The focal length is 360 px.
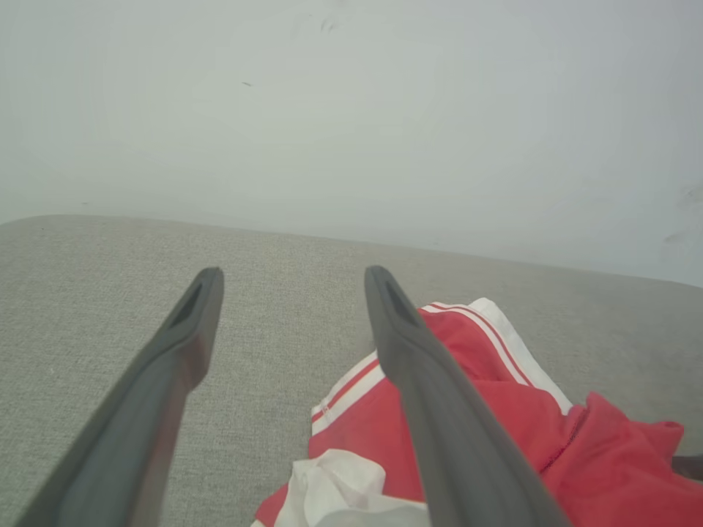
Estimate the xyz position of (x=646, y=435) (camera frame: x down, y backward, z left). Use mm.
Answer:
(102, -227, -174)

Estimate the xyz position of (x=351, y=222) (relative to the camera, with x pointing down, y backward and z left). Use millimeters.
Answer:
(-74, -645, 1)

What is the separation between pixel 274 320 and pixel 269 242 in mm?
148

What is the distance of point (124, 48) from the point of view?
45.5cm

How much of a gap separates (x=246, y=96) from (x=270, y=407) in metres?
0.46

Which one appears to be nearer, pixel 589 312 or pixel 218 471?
pixel 218 471

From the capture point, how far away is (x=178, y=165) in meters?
0.55

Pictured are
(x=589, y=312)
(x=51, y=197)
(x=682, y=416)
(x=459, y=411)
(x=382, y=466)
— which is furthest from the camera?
(x=51, y=197)

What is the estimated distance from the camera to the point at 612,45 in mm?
552

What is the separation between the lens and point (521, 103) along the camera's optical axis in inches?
22.77

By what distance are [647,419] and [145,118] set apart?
68.0cm

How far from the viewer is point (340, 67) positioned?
20.23 inches

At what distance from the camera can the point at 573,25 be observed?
529 millimetres

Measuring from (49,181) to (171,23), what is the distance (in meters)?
0.34

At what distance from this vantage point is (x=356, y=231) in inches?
25.81

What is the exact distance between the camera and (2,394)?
7.73 inches

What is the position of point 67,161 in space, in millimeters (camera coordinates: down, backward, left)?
(-167, -520, 463)

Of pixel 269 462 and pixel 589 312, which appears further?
pixel 589 312

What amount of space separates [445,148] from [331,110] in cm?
19.7

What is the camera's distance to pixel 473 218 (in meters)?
0.67

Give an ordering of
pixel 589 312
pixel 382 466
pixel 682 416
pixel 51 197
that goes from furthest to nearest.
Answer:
pixel 51 197 → pixel 589 312 → pixel 682 416 → pixel 382 466

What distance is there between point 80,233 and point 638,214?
91.3 cm

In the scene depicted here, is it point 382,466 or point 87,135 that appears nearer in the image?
point 382,466
